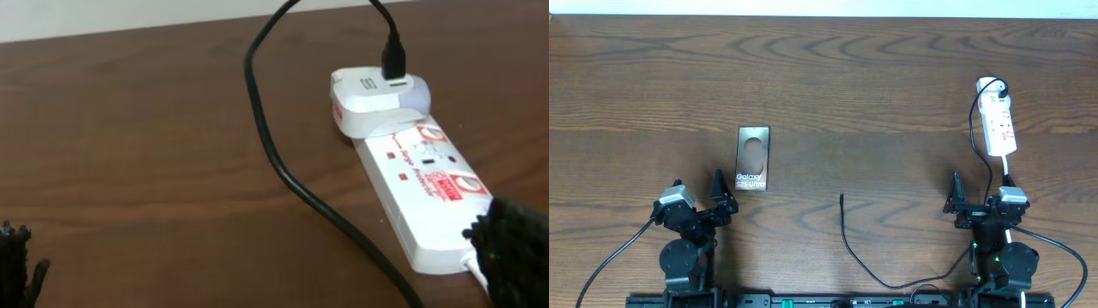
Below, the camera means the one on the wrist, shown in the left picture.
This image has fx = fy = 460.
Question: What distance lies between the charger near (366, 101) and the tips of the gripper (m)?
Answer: ~0.269 m.

